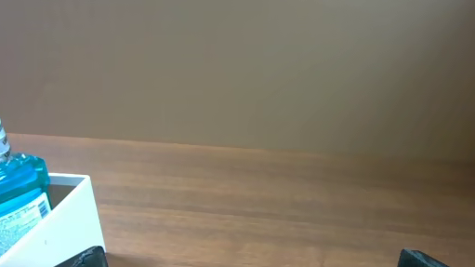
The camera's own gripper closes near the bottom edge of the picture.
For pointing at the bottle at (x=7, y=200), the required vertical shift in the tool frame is down.
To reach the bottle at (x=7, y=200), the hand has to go left.
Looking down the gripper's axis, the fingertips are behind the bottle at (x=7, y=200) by 13.6 cm.
